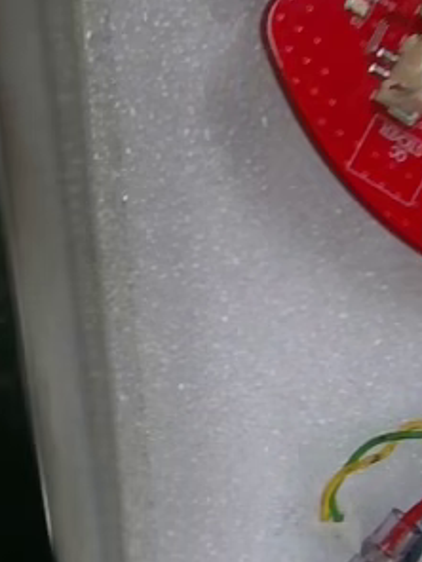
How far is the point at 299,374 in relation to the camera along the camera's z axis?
0.112 m

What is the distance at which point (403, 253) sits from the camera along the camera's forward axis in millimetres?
111

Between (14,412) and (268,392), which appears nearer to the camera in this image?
(14,412)

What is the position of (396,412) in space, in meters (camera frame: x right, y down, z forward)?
(0.027, 0.020, 0.117)

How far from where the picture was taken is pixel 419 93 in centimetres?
8.6

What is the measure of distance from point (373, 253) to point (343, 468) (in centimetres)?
3.3

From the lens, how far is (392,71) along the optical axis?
3.48 inches

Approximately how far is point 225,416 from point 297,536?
24 mm

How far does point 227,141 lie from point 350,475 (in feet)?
0.179

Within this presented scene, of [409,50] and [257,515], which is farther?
[257,515]

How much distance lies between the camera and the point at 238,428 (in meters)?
0.112

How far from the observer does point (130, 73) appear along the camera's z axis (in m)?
0.096

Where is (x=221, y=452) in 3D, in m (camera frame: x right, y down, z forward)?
(0.001, 0.026, 0.113)

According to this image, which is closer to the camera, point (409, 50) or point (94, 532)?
point (409, 50)

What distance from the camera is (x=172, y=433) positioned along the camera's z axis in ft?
0.362

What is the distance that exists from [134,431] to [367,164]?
5.0 cm

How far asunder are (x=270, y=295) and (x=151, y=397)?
0.074 feet

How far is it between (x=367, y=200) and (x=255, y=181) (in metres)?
0.018

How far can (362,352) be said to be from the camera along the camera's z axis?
11.3 centimetres

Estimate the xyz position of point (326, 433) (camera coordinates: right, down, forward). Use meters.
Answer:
(0.017, 0.023, 0.115)

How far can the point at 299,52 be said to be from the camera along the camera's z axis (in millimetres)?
87
